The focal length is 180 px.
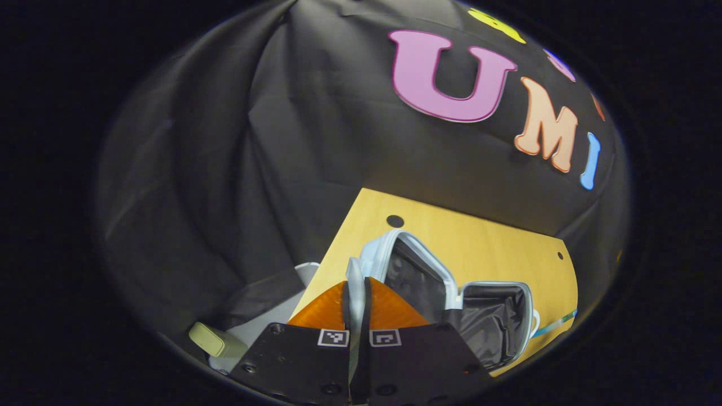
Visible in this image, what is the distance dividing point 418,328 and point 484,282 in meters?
0.340

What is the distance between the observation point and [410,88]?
34.7 centimetres

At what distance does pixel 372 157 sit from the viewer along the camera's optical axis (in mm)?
531

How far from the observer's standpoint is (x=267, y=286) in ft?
2.297

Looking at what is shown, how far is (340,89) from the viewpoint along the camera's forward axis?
39.0 cm

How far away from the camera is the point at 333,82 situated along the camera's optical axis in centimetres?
37.7

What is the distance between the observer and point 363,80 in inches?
14.22

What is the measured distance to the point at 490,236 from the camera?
0.498 meters

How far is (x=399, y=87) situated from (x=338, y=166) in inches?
13.32

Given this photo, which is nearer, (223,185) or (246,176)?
(223,185)

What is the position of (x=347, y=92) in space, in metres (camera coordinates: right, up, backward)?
(-0.035, 0.349, -0.395)

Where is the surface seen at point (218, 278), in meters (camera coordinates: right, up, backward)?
(-0.543, -0.311, -0.473)

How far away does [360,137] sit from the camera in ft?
1.612

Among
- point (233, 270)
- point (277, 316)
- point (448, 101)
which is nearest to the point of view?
point (448, 101)

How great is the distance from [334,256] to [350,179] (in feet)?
1.065

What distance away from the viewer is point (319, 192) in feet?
2.122

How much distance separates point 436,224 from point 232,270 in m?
0.775

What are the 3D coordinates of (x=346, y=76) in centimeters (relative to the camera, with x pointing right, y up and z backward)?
(-3.7, 39.0, -35.9)

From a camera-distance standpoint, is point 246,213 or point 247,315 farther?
point 247,315

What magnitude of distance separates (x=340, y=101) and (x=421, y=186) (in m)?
0.386

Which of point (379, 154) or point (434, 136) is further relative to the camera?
point (379, 154)

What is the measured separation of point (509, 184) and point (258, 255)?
0.967m

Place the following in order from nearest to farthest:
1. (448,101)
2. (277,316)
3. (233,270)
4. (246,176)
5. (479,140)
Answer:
(448,101) → (479,140) → (246,176) → (233,270) → (277,316)
